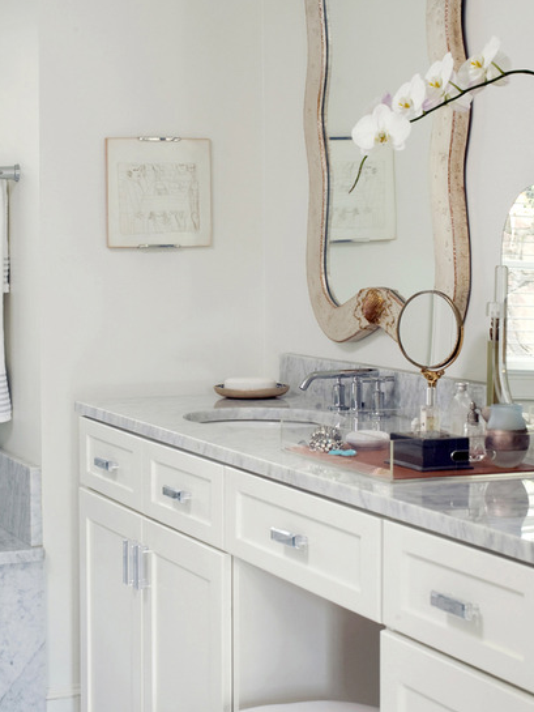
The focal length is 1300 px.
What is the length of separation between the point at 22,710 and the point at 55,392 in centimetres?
85

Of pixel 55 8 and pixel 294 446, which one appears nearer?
pixel 294 446

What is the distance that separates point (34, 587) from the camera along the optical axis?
11.3ft

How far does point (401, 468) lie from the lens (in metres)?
2.09

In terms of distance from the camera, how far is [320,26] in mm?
3213

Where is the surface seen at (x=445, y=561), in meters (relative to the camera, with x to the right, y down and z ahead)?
(0.25, 0.28, 1.80)

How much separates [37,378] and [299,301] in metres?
0.73

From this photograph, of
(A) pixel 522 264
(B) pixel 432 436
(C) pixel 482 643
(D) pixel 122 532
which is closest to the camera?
(C) pixel 482 643

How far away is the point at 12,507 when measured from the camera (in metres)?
3.59

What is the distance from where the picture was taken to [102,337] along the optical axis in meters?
3.49

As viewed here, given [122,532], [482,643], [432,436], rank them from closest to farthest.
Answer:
[482,643] → [432,436] → [122,532]

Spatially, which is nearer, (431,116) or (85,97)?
(431,116)

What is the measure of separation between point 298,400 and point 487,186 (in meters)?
0.88

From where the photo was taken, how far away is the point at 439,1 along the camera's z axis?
2.73m

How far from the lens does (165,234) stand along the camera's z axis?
3.52 meters

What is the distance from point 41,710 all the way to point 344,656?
1.21 metres

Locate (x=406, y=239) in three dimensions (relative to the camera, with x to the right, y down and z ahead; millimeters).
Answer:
(314, -262, 2926)

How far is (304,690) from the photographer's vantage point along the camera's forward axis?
2555mm

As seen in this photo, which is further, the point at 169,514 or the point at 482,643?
the point at 169,514

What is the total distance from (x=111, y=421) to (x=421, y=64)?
1.11 meters

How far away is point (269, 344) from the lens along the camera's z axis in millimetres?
3647

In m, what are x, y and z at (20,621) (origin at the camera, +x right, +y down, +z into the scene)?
(-0.65, 0.70, 3.43)

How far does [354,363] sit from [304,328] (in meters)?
0.30
